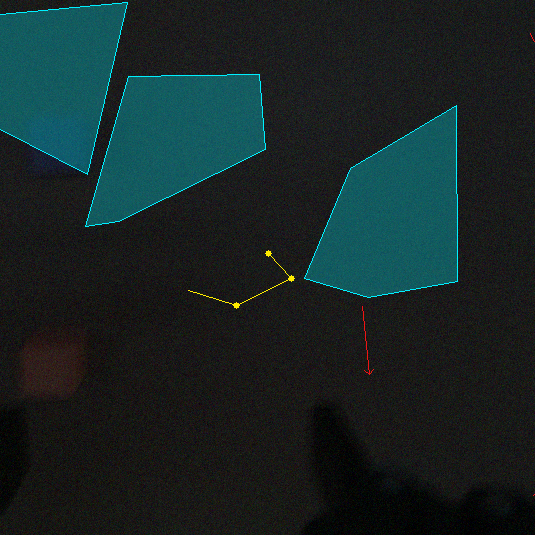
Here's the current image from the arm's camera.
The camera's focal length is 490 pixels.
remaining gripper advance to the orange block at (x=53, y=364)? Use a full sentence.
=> The gripper's remaining advance to be level with the orange block at (x=53, y=364) is 397 mm.
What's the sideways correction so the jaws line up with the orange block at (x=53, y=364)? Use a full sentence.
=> Laterally, the orange block at (x=53, y=364) lies away from the gripper tips by 161 mm to the left.
